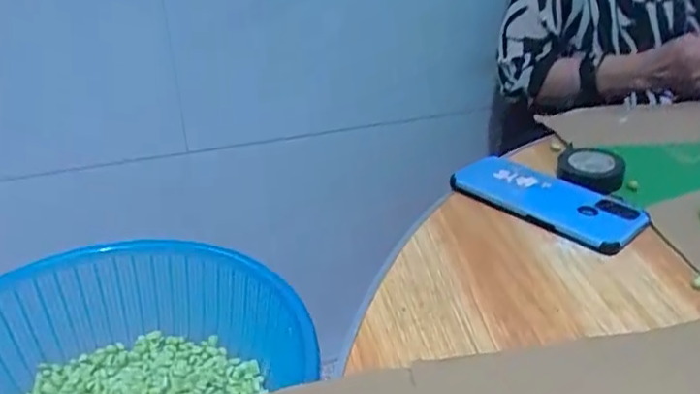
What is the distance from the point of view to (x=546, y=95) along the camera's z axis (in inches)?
36.31

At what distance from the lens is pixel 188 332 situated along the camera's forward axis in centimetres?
72.8

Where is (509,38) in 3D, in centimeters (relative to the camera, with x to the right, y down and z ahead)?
(25.4, -25.3, 92.9)

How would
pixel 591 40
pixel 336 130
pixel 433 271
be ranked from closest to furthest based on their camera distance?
pixel 433 271 < pixel 591 40 < pixel 336 130

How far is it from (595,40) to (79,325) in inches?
32.49

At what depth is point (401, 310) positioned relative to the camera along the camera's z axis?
41.2 centimetres

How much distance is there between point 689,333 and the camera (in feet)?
1.24

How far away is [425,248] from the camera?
18.44 inches

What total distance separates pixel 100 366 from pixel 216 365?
13.5 centimetres

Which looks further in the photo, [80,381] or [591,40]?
[591,40]

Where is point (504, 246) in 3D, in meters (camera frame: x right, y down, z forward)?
(0.124, 0.040, 0.468)

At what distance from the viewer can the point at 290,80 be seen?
788 millimetres

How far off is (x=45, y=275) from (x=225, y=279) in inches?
7.88

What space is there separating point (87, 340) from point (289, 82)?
415 mm

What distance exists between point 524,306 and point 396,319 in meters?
0.09

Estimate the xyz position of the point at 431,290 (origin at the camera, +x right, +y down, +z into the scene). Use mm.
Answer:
(60, 69, 430)

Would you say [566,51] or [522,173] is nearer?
[522,173]

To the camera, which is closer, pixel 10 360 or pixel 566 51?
pixel 10 360

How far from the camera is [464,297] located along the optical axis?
42.3cm

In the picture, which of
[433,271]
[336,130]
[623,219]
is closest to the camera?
[433,271]

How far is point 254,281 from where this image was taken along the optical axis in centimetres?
67.5

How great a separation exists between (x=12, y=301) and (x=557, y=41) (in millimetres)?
827

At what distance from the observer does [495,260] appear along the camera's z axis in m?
0.45
